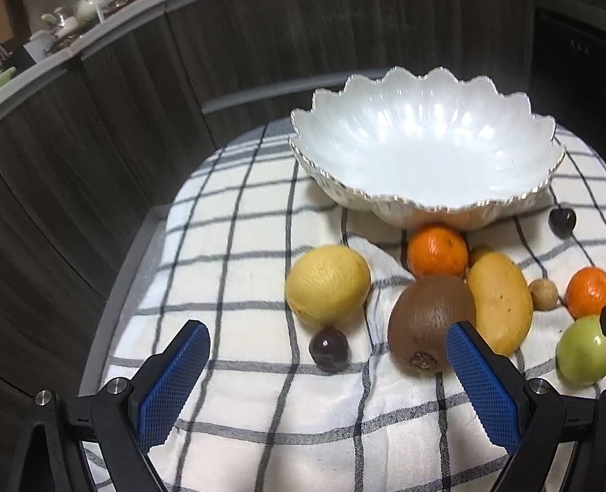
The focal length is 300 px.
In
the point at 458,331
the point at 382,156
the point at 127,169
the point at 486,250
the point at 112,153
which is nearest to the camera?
the point at 458,331

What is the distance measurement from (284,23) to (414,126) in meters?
0.524

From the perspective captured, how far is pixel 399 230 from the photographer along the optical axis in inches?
10.27

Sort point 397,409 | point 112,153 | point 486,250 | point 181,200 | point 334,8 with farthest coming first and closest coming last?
point 112,153, point 334,8, point 181,200, point 486,250, point 397,409

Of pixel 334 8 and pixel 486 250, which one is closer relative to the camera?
pixel 486 250

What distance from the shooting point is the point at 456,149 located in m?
0.319

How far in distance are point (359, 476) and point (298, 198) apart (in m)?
0.265

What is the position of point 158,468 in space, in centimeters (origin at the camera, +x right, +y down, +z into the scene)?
(-11.0, 16.3, 15.8)

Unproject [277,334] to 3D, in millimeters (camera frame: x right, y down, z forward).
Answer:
(-20, 67, 221)

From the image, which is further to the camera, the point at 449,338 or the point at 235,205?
the point at 235,205

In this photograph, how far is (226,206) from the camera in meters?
0.340

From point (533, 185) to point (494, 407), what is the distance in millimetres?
237

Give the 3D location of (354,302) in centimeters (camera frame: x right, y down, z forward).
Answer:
(3.3, 3.6, 18.9)

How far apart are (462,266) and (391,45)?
711 millimetres

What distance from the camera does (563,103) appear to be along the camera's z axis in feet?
1.587

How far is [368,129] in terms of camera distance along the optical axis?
0.361 meters

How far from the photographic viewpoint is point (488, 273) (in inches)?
6.93

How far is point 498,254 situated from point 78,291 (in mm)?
983

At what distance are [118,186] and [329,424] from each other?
107.5 cm

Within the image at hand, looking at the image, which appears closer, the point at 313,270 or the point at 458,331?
the point at 458,331

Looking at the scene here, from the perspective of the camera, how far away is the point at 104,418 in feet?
0.177

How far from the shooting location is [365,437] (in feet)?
0.511

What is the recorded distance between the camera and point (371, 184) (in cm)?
30.3
